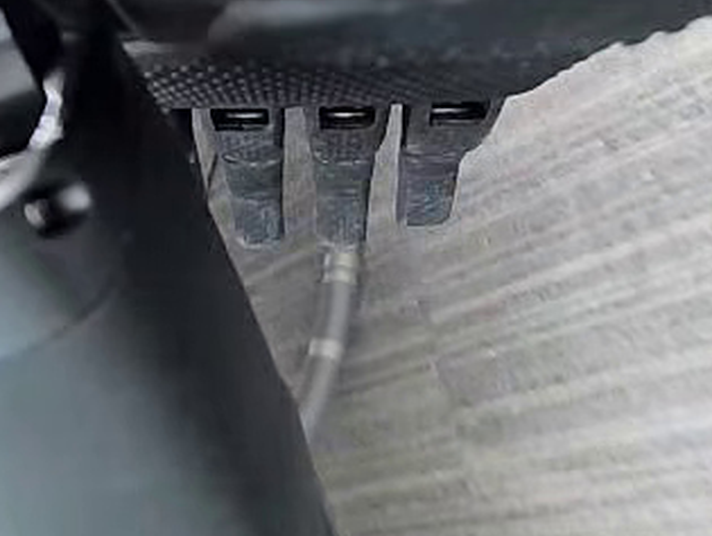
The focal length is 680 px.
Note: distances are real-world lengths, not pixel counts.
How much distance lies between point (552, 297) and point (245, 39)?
64.5 cm

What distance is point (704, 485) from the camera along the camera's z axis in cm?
57.5

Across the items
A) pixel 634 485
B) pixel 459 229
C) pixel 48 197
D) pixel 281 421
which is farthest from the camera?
pixel 459 229

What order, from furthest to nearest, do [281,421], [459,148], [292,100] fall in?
[459,148] → [292,100] → [281,421]

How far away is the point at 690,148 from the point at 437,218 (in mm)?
538

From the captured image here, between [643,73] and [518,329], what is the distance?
0.850ft

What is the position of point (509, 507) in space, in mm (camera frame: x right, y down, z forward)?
(145, 230, 665)

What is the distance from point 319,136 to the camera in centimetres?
13.2

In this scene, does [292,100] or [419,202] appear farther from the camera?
[419,202]

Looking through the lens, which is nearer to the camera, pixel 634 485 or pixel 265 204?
pixel 265 204

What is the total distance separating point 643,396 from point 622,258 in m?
0.123

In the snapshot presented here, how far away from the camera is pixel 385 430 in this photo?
76.5 cm

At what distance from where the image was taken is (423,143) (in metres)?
0.134

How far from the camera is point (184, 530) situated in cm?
5.8

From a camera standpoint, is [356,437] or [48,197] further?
[356,437]

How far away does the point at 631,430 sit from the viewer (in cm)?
61.4

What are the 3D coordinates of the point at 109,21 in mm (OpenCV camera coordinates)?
(-21, -21, 56)

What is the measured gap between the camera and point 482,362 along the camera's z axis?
70.9 cm

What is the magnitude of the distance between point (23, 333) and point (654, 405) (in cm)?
63.6

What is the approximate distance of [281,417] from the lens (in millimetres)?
71

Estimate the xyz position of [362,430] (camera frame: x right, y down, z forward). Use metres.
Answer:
(0.005, 0.186, 0.782)

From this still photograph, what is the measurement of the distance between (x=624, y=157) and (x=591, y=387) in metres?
0.213

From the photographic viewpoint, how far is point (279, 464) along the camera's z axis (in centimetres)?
6.8
